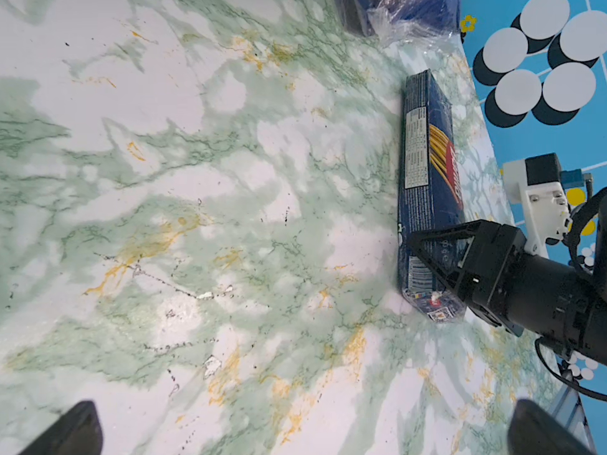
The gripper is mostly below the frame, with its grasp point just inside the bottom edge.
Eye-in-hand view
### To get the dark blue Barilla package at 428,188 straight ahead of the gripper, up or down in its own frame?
down

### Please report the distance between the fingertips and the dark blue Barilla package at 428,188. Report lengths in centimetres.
35.8 cm

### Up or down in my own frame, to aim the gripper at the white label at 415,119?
down

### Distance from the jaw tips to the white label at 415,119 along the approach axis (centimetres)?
40.0 cm

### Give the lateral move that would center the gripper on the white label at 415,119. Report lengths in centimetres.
13.8 cm to the right

